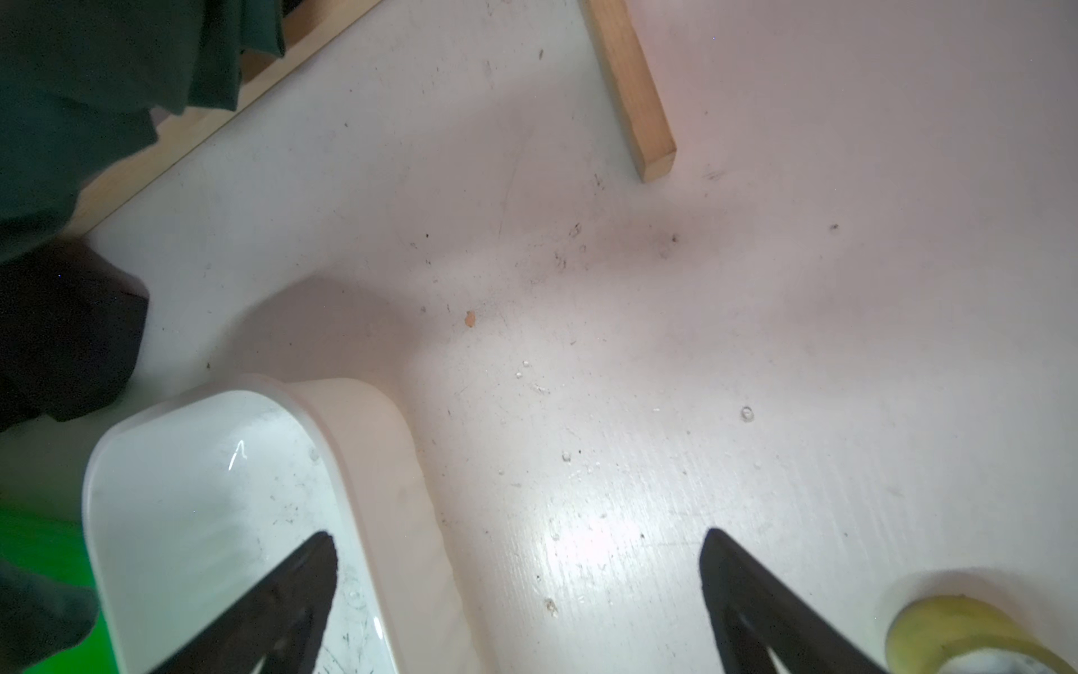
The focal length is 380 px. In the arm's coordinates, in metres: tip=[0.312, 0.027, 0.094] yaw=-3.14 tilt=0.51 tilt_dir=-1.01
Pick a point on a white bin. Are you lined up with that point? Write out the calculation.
White bin: pixel (256, 461)
Spot straight below the gripper: (575, 446)
Offset right in the picture ≈ -0.195 m
Offset up in the picture ≈ -0.027 m
Picture right, in the arm's axes = (cos(yaw), sin(yaw)) = (cos(-3.14), sin(-3.14)) = (-1.000, -0.002)
Picture up, in the arm's axes = (-sin(yaw), cos(yaw)) = (0.002, -1.000)
Move = offset right × picture right + offset up × picture up = -0.195 × (-1.000, -0.002) + (-0.027) × (0.002, -1.000) = (0.195, 0.027) m
Goal = tip + move = (0.312, 0.027) + (0.195, 0.027) = (0.507, 0.054) m
Distance to move = √(0.195² + 0.027²) = 0.197 m
Lined up (within 0.02 m)? 0.197 ≥ 0.02, so no
